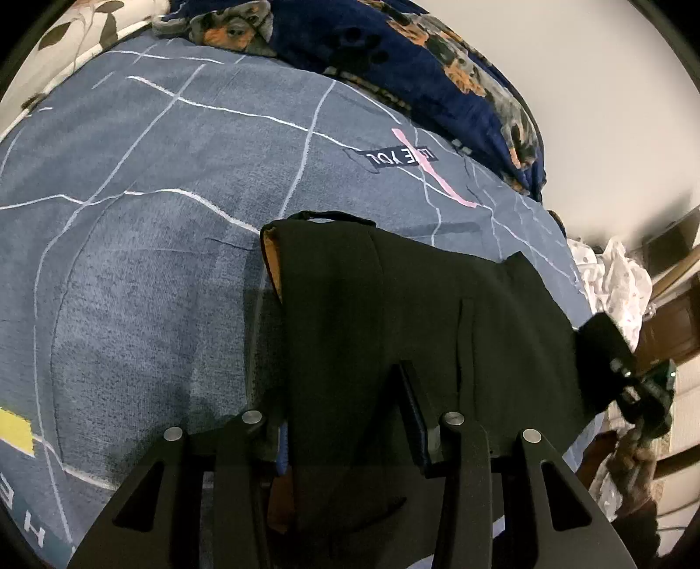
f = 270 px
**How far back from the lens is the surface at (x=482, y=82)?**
28.1 cm.

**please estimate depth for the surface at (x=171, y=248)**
9.6 cm.

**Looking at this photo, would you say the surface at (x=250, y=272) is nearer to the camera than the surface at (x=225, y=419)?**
No.

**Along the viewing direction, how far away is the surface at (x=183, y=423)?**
8.2 cm.

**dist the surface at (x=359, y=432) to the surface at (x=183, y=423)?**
7.1 cm.

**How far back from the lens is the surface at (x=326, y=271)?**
10.2 cm.

